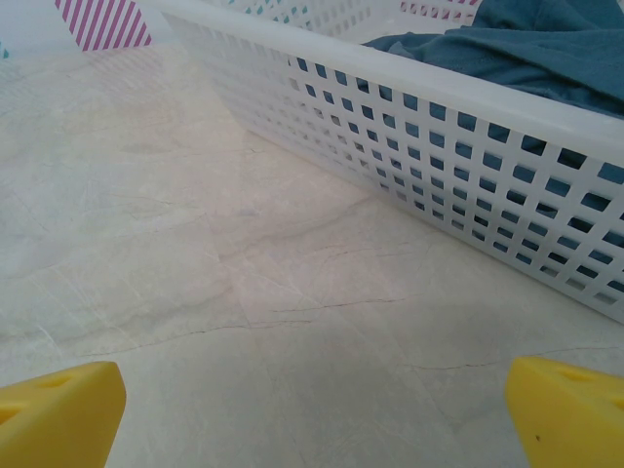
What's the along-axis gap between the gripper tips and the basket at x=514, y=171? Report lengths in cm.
6.4 cm.
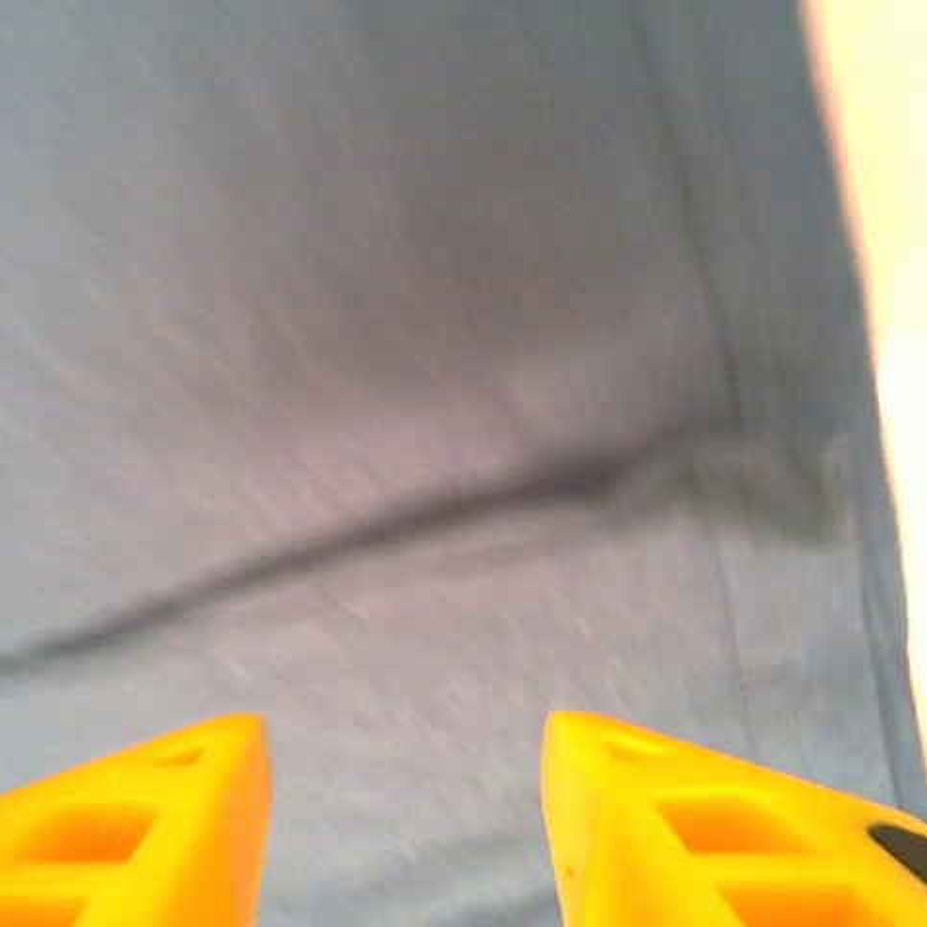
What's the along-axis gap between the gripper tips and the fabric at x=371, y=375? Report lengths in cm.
4.8 cm.
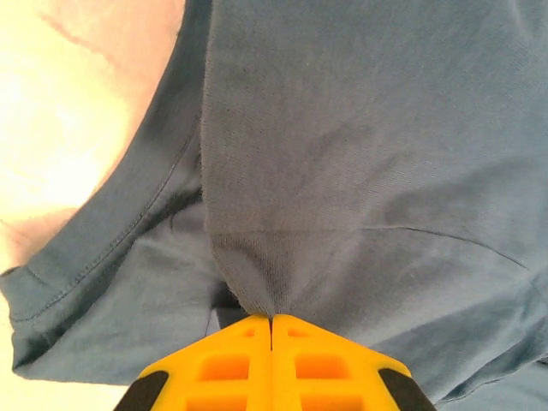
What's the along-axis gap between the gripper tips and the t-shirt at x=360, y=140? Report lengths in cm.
6.3 cm.
